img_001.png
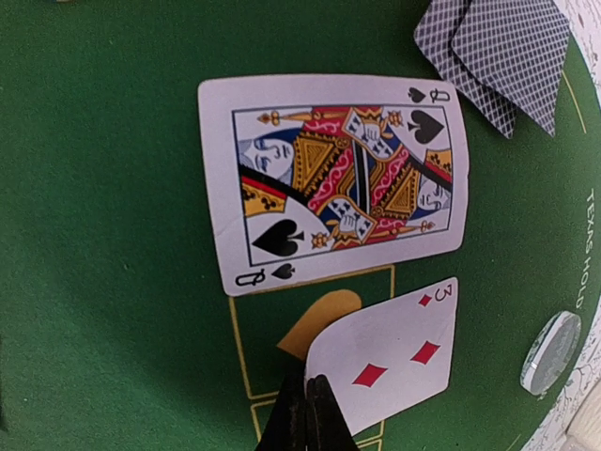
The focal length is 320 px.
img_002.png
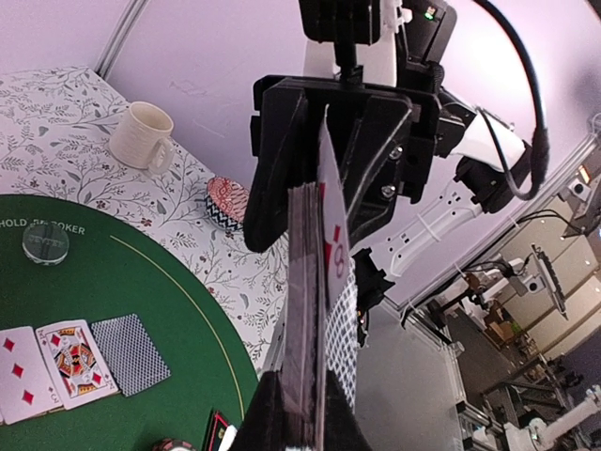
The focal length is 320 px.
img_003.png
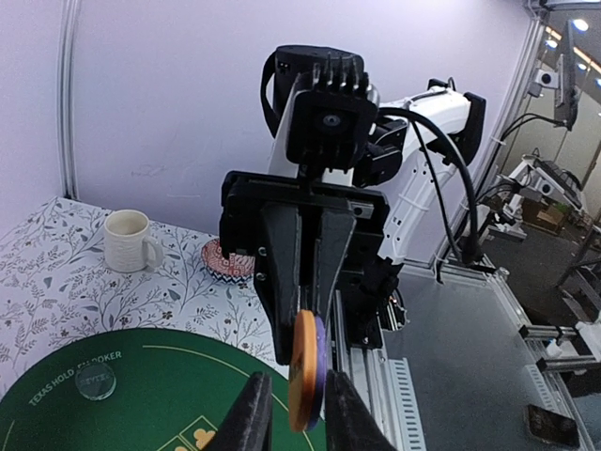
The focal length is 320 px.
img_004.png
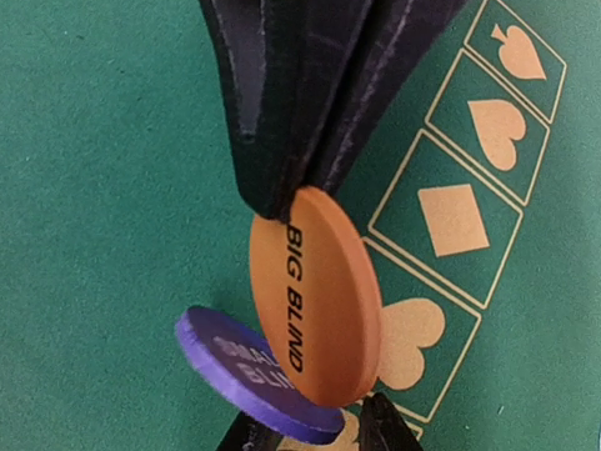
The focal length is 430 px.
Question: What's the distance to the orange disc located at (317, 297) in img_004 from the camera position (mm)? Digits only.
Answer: 80

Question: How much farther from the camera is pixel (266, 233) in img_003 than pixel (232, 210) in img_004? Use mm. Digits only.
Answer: 37

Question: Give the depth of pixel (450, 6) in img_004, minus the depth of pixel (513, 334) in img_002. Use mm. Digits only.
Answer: -3781

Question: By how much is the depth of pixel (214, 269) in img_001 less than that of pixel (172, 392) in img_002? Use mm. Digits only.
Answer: 204

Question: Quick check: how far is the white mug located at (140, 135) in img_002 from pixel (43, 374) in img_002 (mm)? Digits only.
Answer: 386

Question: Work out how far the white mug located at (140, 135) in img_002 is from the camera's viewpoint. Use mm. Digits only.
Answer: 467

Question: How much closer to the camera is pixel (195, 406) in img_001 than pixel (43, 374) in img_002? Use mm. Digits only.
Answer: 110

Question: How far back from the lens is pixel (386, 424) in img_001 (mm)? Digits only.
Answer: 122

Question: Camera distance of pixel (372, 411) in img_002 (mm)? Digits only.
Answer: 468

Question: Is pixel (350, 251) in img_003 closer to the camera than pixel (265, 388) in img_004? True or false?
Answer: False.

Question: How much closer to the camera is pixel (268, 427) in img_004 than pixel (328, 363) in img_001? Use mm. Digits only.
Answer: 24

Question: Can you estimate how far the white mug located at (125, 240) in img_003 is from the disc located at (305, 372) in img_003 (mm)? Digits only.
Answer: 518

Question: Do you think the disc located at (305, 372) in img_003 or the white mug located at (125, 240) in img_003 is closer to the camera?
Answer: disc

